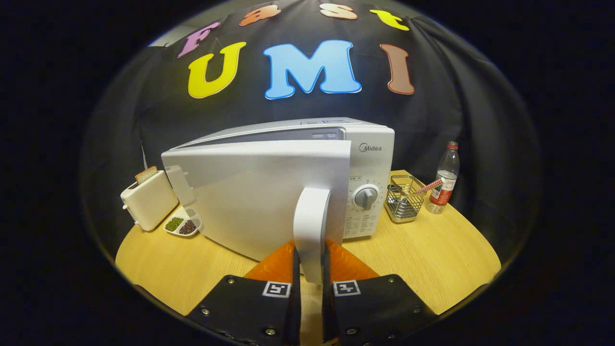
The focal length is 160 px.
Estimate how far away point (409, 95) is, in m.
0.45
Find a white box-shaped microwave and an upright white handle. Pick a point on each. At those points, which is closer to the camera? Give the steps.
White box-shaped microwave: at (370, 158), depth: about 20.2 cm
Upright white handle: at (311, 225), depth: about 10.4 cm
Depths: 10.4 < 20.2
Closer: upright white handle
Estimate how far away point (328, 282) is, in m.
0.07
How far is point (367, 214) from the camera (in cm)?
25.1
